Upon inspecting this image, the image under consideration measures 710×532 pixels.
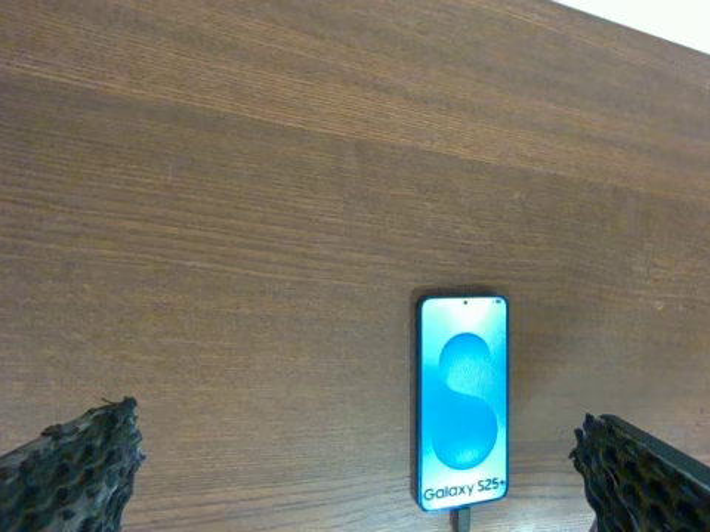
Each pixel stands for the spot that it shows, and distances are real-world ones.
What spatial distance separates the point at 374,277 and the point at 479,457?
0.16m

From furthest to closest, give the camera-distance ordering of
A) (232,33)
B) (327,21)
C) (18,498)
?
(327,21) → (232,33) → (18,498)

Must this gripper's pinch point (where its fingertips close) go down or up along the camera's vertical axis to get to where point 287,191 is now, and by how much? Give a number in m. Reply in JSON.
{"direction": "up", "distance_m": 0.085}

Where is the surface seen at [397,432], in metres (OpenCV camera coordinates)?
(0.031, 0.122, 0.350)

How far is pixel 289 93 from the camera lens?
0.33m

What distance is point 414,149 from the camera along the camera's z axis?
35.9cm

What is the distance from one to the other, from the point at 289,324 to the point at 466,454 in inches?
6.55

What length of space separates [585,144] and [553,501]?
305 millimetres

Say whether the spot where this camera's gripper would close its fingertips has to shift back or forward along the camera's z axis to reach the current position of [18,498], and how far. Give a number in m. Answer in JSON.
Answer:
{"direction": "back", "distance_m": 0.029}

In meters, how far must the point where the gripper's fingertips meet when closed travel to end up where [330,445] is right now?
0.26

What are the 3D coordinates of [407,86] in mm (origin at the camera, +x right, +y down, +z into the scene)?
(40, -135, 359)

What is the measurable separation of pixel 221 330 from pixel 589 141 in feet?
1.12

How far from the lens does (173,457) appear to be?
0.994ft

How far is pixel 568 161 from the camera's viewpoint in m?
0.40

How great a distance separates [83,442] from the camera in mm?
80

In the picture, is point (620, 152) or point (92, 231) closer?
point (92, 231)

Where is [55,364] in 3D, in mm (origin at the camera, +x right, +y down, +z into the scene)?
(-176, 58, 284)

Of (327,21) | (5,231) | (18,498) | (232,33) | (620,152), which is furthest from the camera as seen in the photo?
(620,152)

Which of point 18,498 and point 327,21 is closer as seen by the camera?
point 18,498

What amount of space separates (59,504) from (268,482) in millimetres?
267

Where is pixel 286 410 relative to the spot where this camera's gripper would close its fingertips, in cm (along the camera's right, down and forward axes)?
(-4.8, 6.3, 23.0)

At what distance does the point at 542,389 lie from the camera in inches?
15.35

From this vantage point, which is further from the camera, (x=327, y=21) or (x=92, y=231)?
(x=327, y=21)

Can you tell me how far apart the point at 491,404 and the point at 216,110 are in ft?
0.95

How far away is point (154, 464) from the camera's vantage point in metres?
0.30

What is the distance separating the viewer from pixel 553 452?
392 millimetres

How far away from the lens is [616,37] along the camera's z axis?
42.4 cm
